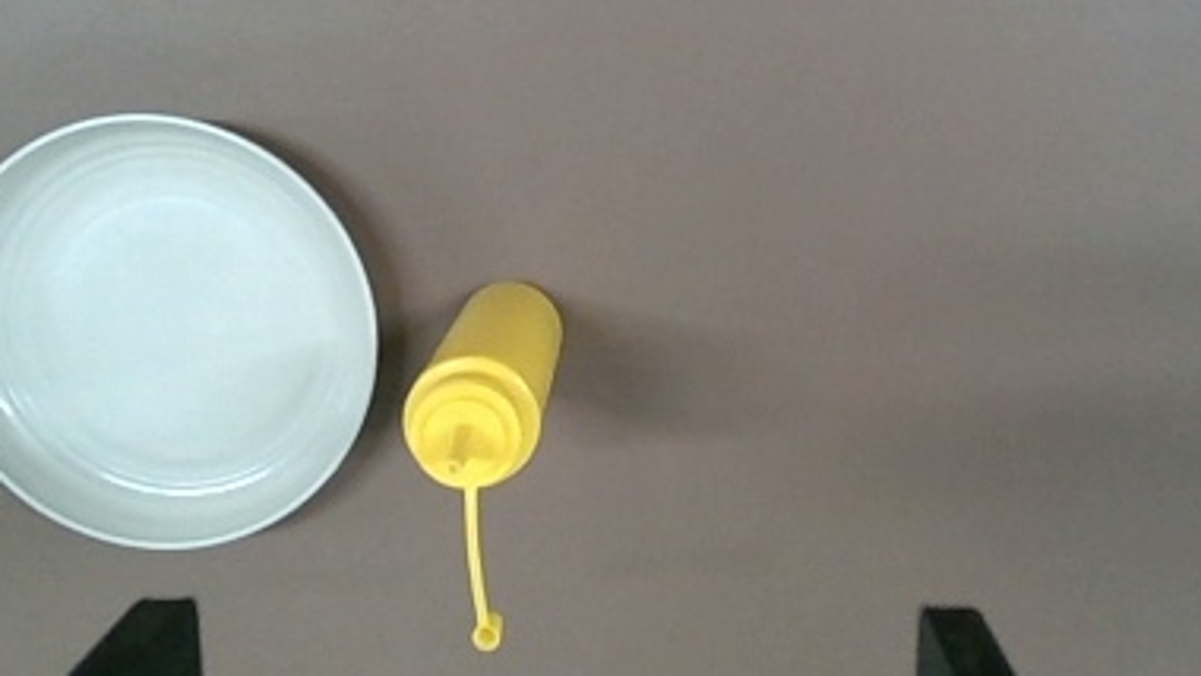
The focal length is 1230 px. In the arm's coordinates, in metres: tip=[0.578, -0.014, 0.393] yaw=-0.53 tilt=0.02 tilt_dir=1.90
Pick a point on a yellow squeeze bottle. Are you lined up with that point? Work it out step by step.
Yellow squeeze bottle: pixel (475, 402)
Spot straight below the gripper: (629, 229)
Gap right in the picture ~ -0.049 m
Gap up in the picture ~ -0.038 m
Picture right, in the arm's axes = (cos(yaw), sin(yaw)) = (cos(-0.53), sin(-0.53)) = (0.863, -0.506)
Picture up, in the arm's axes = (-sin(yaw), cos(yaw)) = (0.506, 0.863)
Move = gap right * picture right + gap up * picture up = -0.049 * (0.863, -0.506) + (-0.038) * (0.506, 0.863) = (-0.062, -0.008) m
Target = tip + move = (0.578, -0.014) + (-0.062, -0.008) = (0.516, -0.022) m
Distance to move = sqrt((-0.062)**2 + (-0.008)**2) = 0.063 m
Lined up (within 0.02 m)? 0.063 >= 0.02, so no
